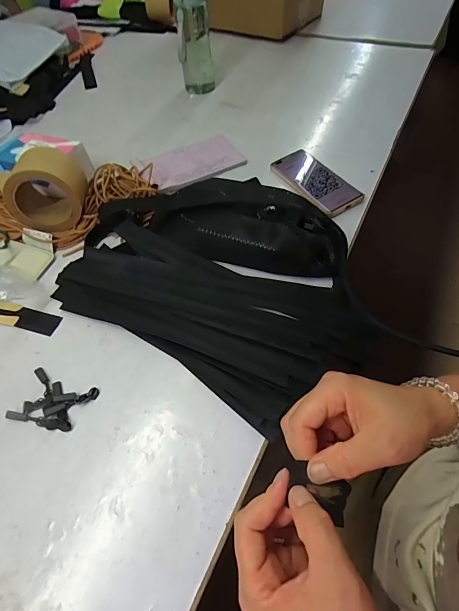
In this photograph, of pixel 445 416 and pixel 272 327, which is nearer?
pixel 445 416

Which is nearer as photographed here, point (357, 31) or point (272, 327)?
point (272, 327)

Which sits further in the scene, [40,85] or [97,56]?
[97,56]

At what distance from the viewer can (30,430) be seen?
1.235 ft

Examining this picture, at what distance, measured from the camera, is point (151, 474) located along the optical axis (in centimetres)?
34.8

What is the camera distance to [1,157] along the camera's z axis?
563 mm

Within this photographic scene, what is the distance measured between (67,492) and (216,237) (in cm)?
34.2

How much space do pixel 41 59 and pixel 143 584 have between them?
1.09 meters

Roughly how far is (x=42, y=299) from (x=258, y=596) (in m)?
0.42

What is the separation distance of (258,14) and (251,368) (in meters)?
1.01

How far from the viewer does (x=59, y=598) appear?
0.30m

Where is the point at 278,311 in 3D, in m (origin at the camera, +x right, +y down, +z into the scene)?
(0.065, 0.007, 0.441)

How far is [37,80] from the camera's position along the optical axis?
772 mm

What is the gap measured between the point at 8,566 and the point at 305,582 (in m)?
0.28

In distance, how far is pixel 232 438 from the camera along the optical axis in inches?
14.30

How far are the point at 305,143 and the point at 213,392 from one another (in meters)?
0.52

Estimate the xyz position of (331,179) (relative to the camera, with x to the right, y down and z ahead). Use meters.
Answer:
(0.174, -0.214, 0.565)

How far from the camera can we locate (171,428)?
0.37 m

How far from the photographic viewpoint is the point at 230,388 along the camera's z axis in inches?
15.14

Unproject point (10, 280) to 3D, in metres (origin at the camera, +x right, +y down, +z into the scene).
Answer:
(-0.297, -0.034, 0.452)

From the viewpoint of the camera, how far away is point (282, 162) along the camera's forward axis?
599 millimetres

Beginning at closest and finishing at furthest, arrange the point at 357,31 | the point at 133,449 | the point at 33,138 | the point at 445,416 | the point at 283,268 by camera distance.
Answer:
1. the point at 445,416
2. the point at 133,449
3. the point at 283,268
4. the point at 33,138
5. the point at 357,31

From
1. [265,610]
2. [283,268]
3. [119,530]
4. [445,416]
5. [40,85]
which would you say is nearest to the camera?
[265,610]
